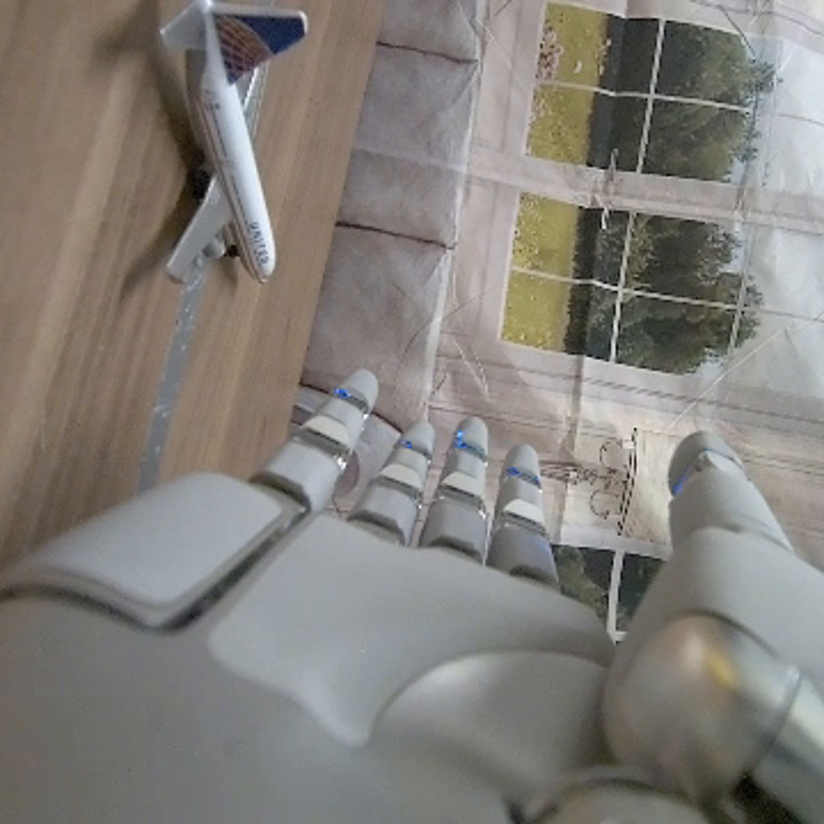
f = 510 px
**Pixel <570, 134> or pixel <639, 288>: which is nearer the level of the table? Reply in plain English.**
Pixel <570, 134> is lower.

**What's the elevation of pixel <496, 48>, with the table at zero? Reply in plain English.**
Its height is 4.9 inches.

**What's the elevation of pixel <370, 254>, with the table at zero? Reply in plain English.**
Its height is 1.5 inches.

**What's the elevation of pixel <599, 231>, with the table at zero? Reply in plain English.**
It's 10.8 inches up.

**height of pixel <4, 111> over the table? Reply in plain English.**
Its height is 0.0 inches.

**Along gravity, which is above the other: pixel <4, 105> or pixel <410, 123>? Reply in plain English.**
Pixel <410, 123> is higher.

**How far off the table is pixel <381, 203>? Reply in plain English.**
It's 1.6 inches up.

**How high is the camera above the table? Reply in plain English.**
The camera is at 4.1 inches.

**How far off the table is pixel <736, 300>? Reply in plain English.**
It's 17.0 inches up.

